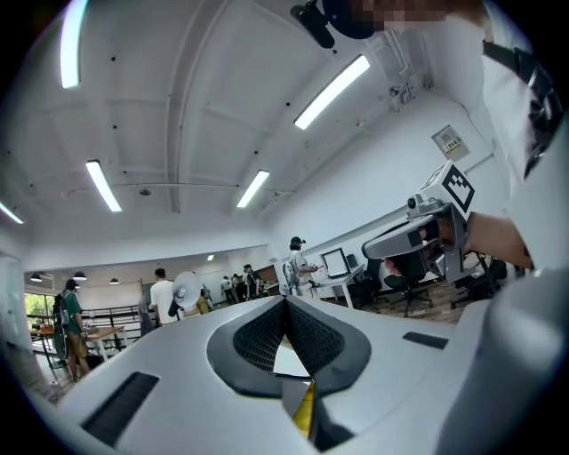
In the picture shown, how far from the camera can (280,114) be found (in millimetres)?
1774

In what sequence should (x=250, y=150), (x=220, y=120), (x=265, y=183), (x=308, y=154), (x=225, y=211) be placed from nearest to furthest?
1. (x=220, y=120)
2. (x=250, y=150)
3. (x=308, y=154)
4. (x=265, y=183)
5. (x=225, y=211)

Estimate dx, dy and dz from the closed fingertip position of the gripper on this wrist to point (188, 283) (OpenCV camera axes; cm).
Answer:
(-44.5, 19.3, 40.9)

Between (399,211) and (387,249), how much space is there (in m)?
2.653

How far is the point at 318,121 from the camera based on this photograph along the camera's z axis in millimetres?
1970

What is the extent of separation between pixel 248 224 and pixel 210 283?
384.6cm

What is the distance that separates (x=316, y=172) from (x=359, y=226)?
5.219 feet

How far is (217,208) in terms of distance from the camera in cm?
377.2

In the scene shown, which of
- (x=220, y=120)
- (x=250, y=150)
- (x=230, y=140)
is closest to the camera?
(x=220, y=120)

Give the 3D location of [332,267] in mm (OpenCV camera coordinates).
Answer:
(840, 632, 2194)

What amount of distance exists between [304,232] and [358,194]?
5.357 ft

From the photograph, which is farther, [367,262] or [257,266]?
[257,266]

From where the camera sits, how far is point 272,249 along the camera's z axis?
4522 mm

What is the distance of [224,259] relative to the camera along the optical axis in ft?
20.579

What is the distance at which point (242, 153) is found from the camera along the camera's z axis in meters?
2.351

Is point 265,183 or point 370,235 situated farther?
point 265,183

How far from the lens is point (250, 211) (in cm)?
448.6

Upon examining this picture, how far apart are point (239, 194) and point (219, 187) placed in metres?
1.011

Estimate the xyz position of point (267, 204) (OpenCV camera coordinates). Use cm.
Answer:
(-49.6, -75.3, 387.4)

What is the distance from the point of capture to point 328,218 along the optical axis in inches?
116.22

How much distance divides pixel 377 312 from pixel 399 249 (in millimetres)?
2398

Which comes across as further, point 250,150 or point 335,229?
point 335,229

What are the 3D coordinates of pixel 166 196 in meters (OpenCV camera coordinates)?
(-2.909, -0.837, 2.658)

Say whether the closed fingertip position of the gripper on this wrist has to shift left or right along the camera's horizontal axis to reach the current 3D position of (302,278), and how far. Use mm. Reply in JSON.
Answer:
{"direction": "right", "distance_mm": 302}

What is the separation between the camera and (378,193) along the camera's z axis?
2.129 metres

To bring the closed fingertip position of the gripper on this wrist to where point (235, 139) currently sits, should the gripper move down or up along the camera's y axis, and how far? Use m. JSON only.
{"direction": "up", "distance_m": 1.651}

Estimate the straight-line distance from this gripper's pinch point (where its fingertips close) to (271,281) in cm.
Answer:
522.1
